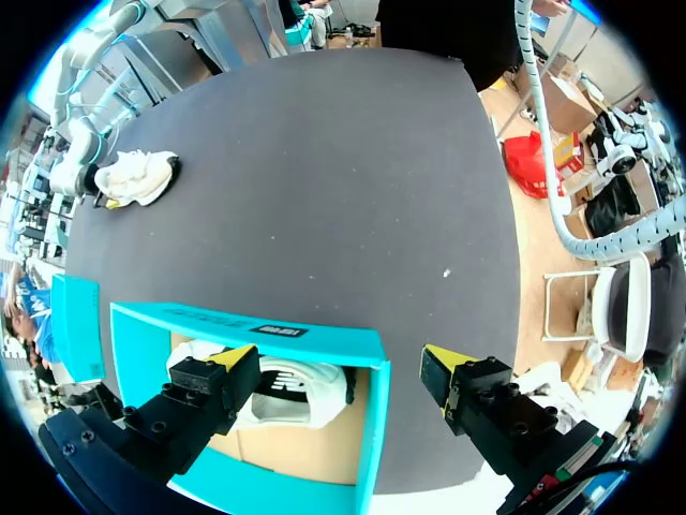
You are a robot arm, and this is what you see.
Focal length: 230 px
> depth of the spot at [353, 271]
0.307m.
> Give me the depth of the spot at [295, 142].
0.347m.
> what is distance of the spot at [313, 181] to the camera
0.332m.
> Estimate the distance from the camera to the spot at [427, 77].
0.348m.
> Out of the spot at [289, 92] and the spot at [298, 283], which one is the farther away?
The spot at [289, 92].
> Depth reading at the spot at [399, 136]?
0.330m.
